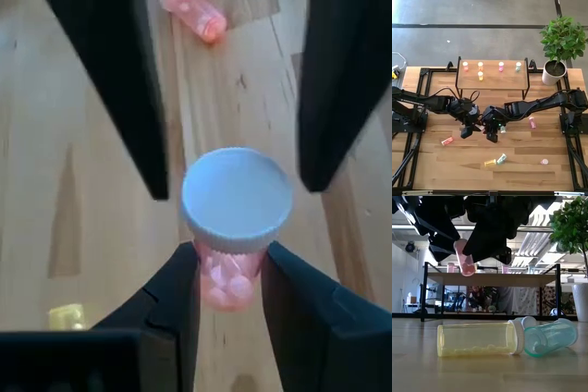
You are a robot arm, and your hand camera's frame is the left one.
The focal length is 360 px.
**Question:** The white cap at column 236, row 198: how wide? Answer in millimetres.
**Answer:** roughly 24 millimeters

